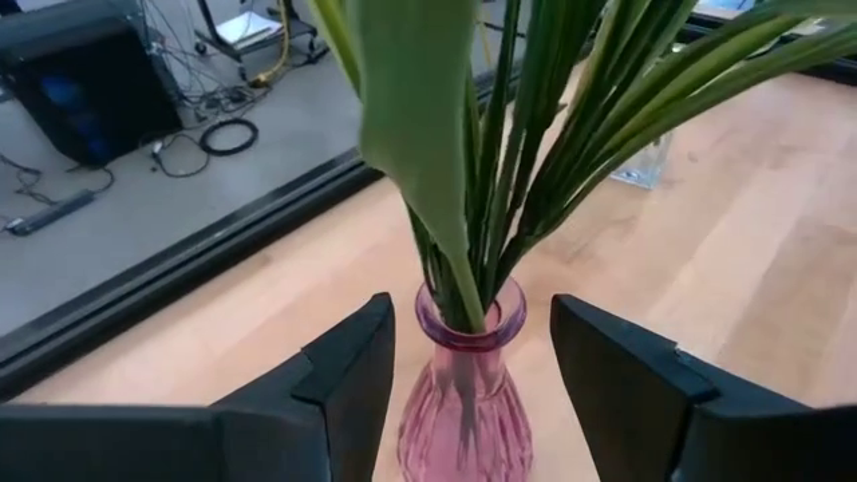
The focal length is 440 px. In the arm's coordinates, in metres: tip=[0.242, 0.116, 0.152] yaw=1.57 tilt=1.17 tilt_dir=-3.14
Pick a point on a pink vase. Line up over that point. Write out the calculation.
Pink vase: at (461, 400)
Spot straight below the gripper: (472, 320)
Offset right in the picture ≈ 0.001 m
Offset up in the picture ≈ 0.013 m, ignoring height (the point only appears below the landing spot because of the viewpoint)
Picture right, in the arm's axes = (cos(yaw), sin(yaw)) = (cos(1.57), sin(1.57)) = (0.001, 1.000)
Picture up, in the arm's axes = (-sin(yaw), cos(yaw)) = (-1.000, 0.001)
Move = offset right * picture right + offset up * picture up = 0.001 * (0.001, 1.000) + 0.013 * (-1.000, 0.001) = (-0.013, 0.001) m
Target = tip + move = (0.242, 0.116) + (-0.013, 0.001) = (0.229, 0.117) m
Distance to move = sqrt((-0.013)^2 + 0.001^2) = 0.013 m
Already lined up (within 0.02 m)? 0.013 < 0.02, so yes
